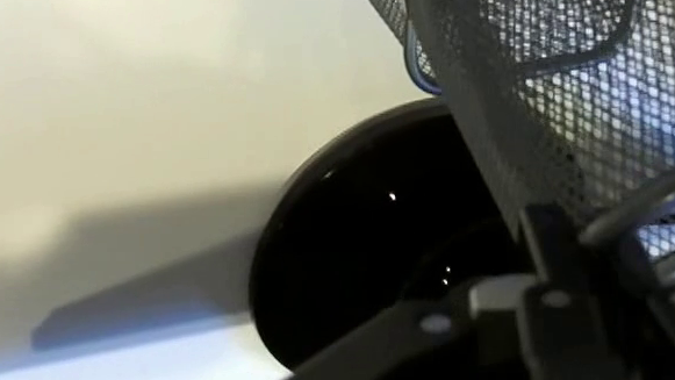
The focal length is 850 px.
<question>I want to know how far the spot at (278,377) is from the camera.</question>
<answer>20.2 inches</answer>
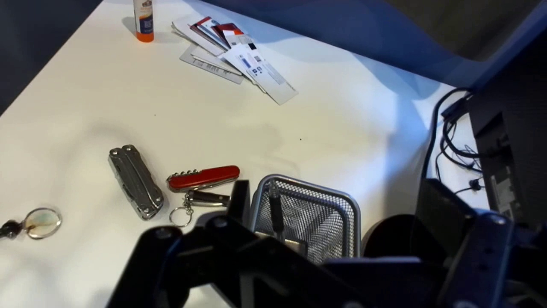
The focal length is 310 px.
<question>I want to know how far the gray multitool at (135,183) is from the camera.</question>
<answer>14.3 inches</answer>
